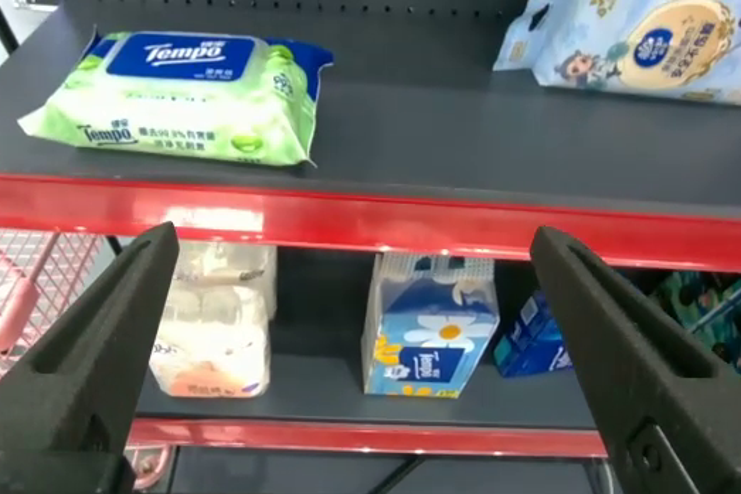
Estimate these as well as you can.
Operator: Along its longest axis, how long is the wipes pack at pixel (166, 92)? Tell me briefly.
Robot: I'd put the wipes pack at pixel (166, 92) at 0.172 m.
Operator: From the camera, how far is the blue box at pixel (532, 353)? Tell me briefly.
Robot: Looks like 0.631 m.
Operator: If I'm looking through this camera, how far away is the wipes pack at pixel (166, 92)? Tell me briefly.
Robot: It's 0.301 m away.
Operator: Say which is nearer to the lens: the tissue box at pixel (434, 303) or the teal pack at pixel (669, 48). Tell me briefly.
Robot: The teal pack.
